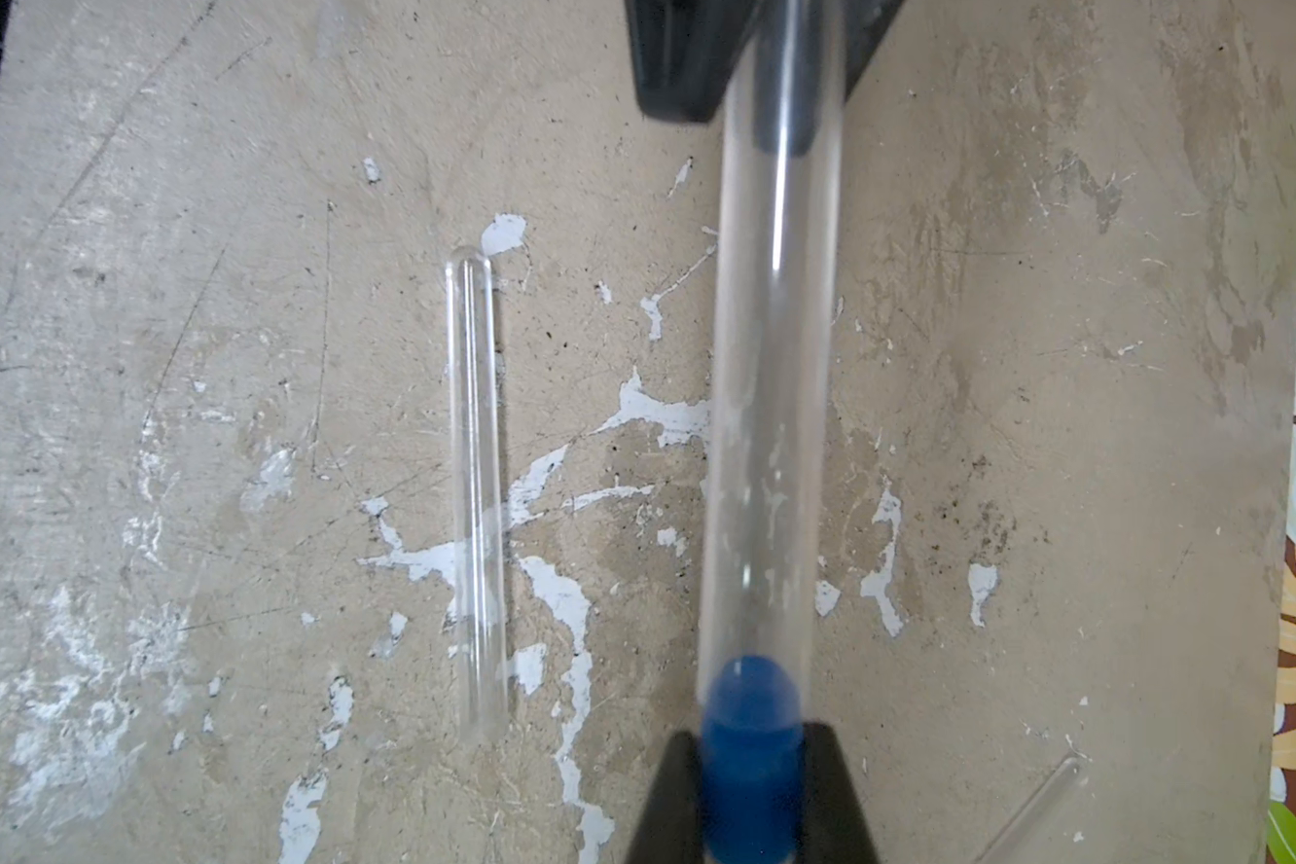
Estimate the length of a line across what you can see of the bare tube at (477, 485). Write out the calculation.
Physical span ~ 15.1 cm
Opposite edges: (469, 250), (487, 730)
Span in the image = sqrt((487 - 469)**2 + (730 - 250)**2) = 480 px
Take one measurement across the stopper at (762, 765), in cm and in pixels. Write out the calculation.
Physical span ~ 1.3 cm
Opposite edges: (702, 765), (802, 765)
Span in the image = 802 - 702 = 100 px
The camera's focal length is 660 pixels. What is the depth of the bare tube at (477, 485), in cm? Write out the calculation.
Distance from the camera = focal length * physical span / span in the image = 660 * 15.1 / 480 = 20.8 cm
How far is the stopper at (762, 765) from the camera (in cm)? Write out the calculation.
Distance from the camera = focal length * physical span / span in the image = 660 * 1.3 / 100 = 8.6 cm
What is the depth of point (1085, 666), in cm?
37.6
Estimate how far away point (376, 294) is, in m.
0.208
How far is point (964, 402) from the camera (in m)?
0.330
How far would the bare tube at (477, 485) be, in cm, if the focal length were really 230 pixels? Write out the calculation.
Distance from the camera = focal length * physical span / span in the image = 230 * 15.1 / 480 = 7.2 cm
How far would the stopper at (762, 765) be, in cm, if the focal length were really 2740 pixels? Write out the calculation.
Distance from the camera = focal length * physical span / span in the image = 2740 * 1.3 / 100 = 35.6 cm
